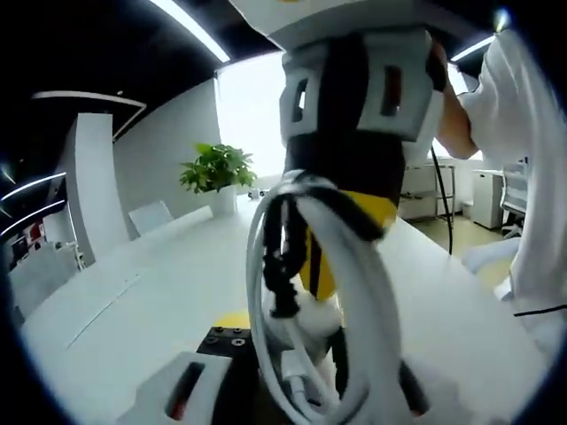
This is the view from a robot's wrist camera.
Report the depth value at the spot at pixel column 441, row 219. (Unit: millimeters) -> 2095mm, roughly.
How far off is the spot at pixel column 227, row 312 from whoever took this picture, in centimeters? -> The camera is 18.9cm from the spot at pixel column 227, row 312.
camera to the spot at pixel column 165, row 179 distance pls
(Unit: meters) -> About 2.226m.
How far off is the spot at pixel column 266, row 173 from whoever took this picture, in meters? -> Roughly 2.275m.
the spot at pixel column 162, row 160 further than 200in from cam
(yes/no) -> No
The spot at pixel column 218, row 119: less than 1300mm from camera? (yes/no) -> No
